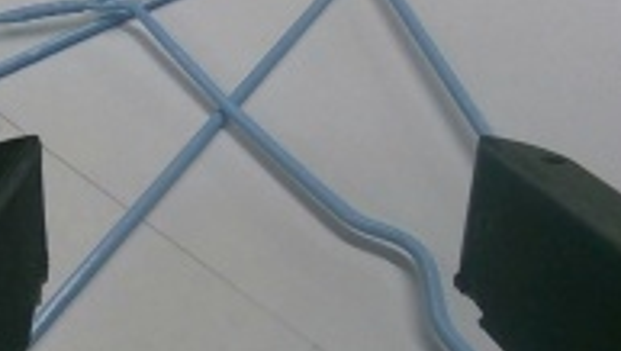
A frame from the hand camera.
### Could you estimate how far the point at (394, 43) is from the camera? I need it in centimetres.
Roughly 26.4 cm

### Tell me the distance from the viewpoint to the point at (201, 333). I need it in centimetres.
Roughly 18.7 cm

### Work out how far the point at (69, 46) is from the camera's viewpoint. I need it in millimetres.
Roughly 259 mm

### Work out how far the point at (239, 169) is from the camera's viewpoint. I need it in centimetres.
Roughly 22.4 cm

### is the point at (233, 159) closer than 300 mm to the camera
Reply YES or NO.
YES

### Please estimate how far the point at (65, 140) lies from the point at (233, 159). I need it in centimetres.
Roughly 5.8 cm

